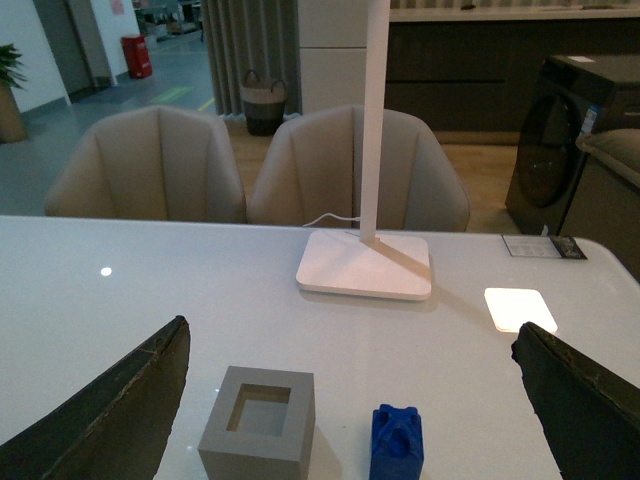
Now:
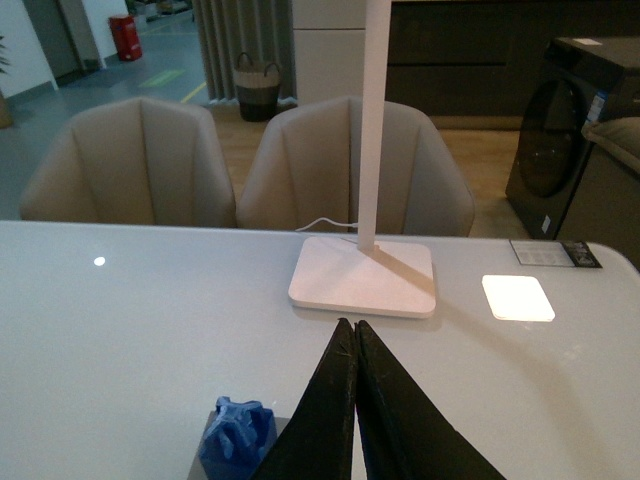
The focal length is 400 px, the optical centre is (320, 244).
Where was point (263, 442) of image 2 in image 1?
moved
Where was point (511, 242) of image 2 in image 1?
[503, 237]
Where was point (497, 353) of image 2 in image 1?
[488, 331]
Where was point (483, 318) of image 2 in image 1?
[477, 302]
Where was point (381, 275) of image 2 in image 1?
[381, 263]
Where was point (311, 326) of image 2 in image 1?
[316, 308]
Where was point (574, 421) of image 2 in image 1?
hidden
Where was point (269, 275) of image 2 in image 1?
[277, 264]
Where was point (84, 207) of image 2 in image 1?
[103, 206]
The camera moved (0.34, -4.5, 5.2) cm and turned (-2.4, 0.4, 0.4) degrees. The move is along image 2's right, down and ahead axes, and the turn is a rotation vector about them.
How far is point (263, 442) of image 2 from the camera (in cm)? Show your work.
In image 1: it moved, so can't triangulate
Depth: about 27.6 cm
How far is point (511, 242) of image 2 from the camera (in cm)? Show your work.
In image 1: (503, 237)
Lens distortion: small
With the camera's turn undone = (503, 237) rotated by (2.4, -0.4, -0.4) degrees = (500, 219)
Disparity in y = 219 - 242 = -23 px
Pixels from centre = 219 - 244 = -25 px
Depth = (focal length * move down - pixels from centre * move ahead) / disparity = (400 * (-4.5) - (-25) * 5.2) / (-23) = (-1800 - (-130)) / (-23) = -1670 / (-23) = 72.6 cm
